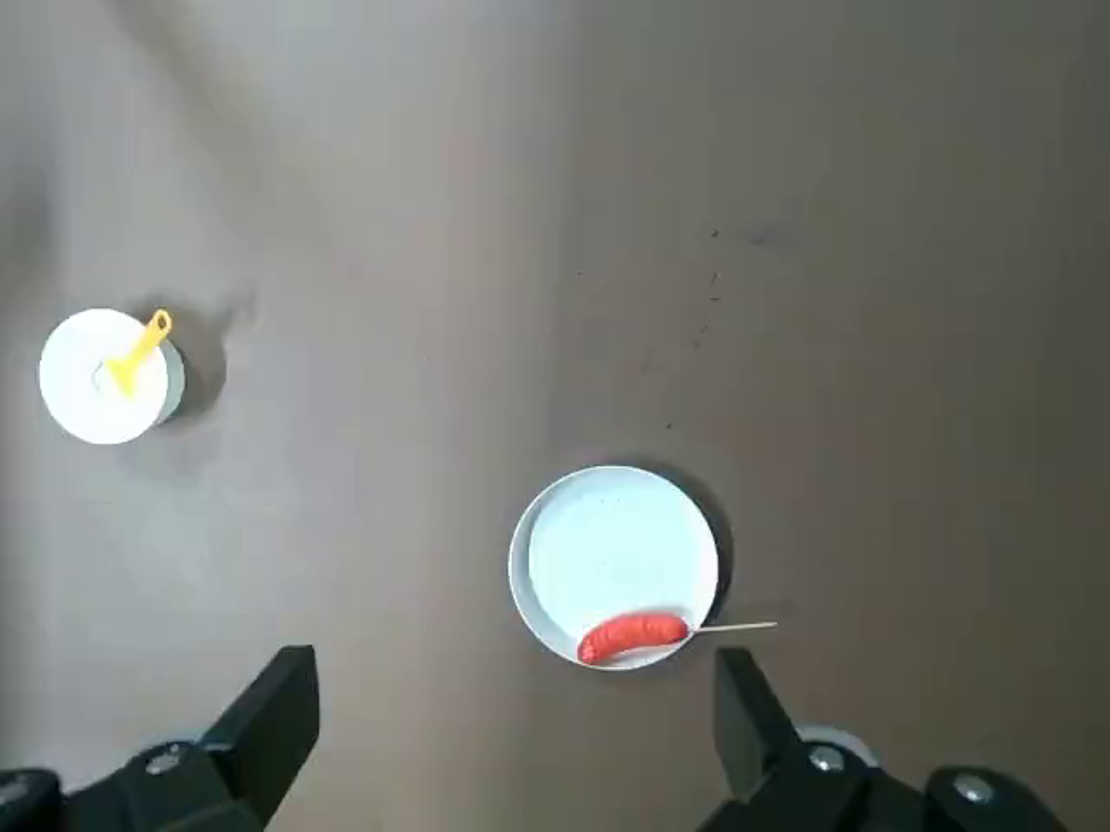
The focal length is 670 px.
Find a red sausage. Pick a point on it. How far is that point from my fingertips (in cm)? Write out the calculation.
Where the fingertips would meet: at (520, 654), depth ≈ 15.6 cm
Red sausage: at (630, 631), depth ≈ 58.7 cm
Ahead = object depth - fingertip depth = 58.7 - 15.6 = 43.1 cm
Right of the fingertips ≈ 7.2 cm
Down from the fingertips ≈ 13.2 cm
Distance = √(ahead² + right² + down²) = √(43.1² + 7.2² + 13.2²) = 45.6 cm
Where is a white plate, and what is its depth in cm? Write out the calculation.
Pixel: (611, 541)
Opposite edges: (510, 588), (707, 528)
Size in the image = √((707 - 510)² + (588 - 528)²) = 206 px
Real size ≈ 18.4 cm
Depth = focal length × real size / size in the image = 670 × 18.4 / 206 = 59.8 cm
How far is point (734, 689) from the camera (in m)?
0.120
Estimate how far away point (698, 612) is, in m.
0.595
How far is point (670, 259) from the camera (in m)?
0.590
